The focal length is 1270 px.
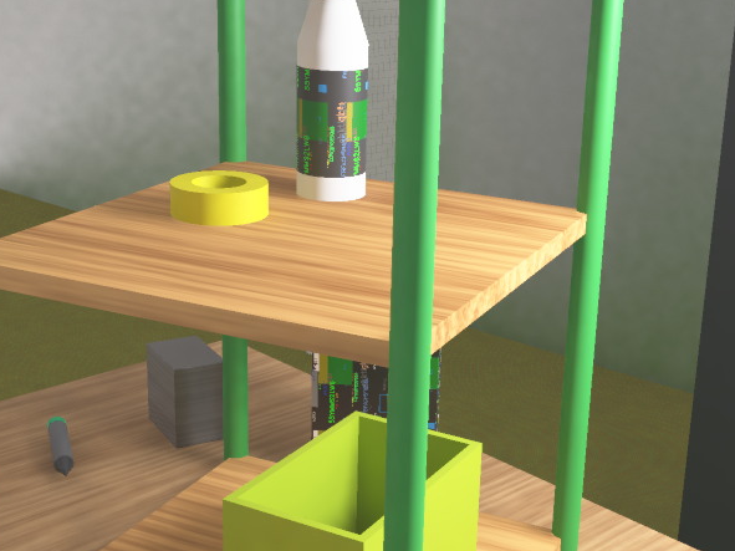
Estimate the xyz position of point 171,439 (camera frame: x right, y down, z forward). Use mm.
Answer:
(-154, 129, 1008)

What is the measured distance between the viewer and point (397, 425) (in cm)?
56.0

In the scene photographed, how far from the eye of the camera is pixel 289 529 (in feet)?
2.26

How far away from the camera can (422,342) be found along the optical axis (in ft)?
1.80

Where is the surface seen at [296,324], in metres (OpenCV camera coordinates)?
(-0.032, 0.022, 0.581)

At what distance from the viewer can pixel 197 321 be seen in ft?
1.99

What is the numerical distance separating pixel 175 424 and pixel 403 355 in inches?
18.92

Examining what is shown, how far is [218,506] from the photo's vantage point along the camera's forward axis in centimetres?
88.5

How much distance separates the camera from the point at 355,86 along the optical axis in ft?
2.55

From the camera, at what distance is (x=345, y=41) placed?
76.5 centimetres

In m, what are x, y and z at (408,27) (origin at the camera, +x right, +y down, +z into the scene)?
(0.016, -0.099, 0.508)

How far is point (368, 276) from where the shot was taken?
649 mm

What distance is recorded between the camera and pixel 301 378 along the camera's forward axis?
114.1 centimetres

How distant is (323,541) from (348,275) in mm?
145
